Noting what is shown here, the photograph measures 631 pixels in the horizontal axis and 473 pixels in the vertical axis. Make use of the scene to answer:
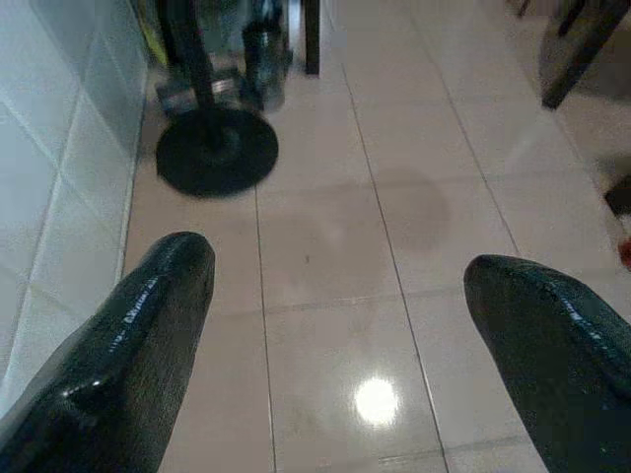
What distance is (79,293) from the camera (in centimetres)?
63.2

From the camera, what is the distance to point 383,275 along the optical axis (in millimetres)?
842

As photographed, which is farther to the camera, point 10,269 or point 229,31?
point 229,31

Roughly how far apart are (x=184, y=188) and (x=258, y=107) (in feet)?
0.99

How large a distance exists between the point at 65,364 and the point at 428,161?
100.1 cm

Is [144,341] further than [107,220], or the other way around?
[107,220]

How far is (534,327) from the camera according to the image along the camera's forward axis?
74 mm

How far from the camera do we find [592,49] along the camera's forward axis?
95.2cm

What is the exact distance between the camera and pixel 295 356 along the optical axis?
2.500 ft

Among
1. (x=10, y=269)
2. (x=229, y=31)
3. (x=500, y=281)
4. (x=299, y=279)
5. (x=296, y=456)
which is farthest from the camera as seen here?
(x=229, y=31)

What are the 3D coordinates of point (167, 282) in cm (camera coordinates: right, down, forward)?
(-2.8, 0.9, 7.3)

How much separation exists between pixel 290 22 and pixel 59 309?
917mm

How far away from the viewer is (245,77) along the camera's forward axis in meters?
0.99

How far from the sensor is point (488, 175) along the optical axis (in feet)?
3.19

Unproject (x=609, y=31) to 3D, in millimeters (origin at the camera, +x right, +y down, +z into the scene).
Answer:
(656, -463, 911)

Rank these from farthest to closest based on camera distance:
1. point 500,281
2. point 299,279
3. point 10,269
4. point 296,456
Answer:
1. point 299,279
2. point 296,456
3. point 10,269
4. point 500,281

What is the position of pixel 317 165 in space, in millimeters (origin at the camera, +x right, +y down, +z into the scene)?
(-6, -168, 967)

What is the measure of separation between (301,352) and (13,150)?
1.807ft

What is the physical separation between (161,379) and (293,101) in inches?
42.35

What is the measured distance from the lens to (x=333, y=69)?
3.780 ft

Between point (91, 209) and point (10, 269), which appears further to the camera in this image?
point (91, 209)

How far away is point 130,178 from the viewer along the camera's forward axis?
0.90 m

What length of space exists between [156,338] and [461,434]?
2.541 ft
